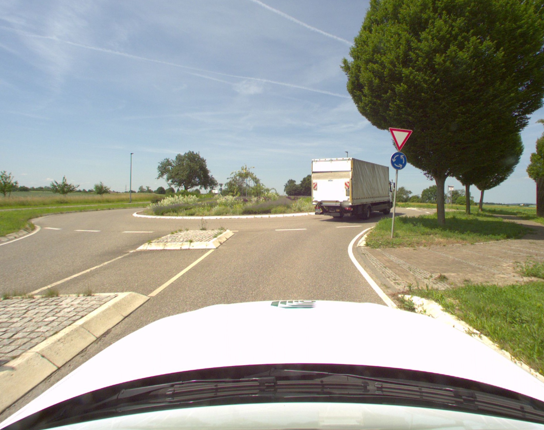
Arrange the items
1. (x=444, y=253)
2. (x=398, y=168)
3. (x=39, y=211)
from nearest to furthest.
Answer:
1. (x=444, y=253)
2. (x=398, y=168)
3. (x=39, y=211)

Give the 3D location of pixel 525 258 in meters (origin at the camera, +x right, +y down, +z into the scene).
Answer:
(6.06, 1.03, 6.28)

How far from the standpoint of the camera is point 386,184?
1973cm

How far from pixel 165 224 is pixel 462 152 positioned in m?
14.6

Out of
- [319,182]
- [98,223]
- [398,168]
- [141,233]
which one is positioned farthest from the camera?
[98,223]

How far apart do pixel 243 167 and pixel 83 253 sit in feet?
72.9

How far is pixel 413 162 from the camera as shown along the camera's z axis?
10.7 m

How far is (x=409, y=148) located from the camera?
403 inches

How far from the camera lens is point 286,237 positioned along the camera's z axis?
1018cm

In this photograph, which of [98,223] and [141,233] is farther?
[98,223]

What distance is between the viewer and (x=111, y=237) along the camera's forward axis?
1144cm

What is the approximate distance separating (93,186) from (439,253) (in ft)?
184

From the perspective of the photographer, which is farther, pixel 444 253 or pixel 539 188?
pixel 539 188

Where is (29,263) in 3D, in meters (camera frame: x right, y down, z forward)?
(-5.66, 1.10, 6.98)

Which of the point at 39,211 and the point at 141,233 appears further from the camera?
the point at 39,211

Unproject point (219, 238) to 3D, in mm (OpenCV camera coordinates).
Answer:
(-1721, 754, 9518)

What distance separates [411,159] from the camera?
34.6 feet

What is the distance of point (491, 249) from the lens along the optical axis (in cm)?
738

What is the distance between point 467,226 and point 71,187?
5017 cm

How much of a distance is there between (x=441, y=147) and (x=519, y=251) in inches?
161

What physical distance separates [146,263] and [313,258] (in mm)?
3932

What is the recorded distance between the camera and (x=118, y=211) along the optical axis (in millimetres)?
30866

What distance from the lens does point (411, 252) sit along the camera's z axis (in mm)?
7378
